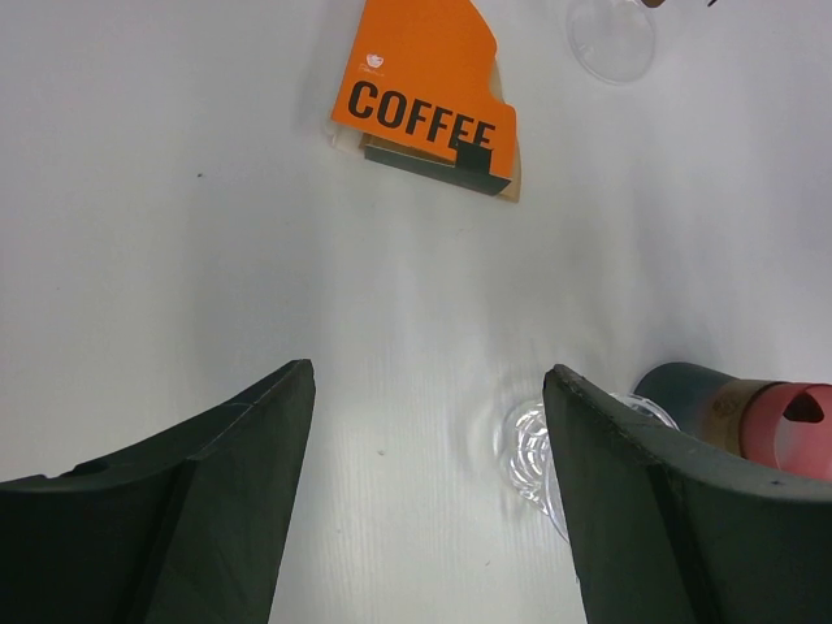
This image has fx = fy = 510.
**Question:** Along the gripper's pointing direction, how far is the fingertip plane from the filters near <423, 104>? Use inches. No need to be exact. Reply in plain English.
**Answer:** Close to 10 inches.

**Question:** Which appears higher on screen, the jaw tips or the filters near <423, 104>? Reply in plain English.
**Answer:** In the picture, the filters near <423, 104> appears higher than the jaw tips.

